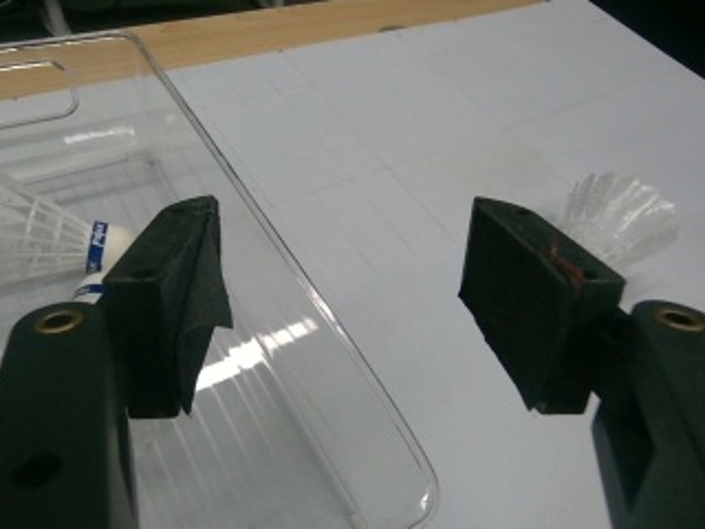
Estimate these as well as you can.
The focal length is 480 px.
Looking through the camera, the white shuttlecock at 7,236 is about 0.187 m away.
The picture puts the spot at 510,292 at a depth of 0.096 m.
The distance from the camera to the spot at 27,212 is 0.193 m.
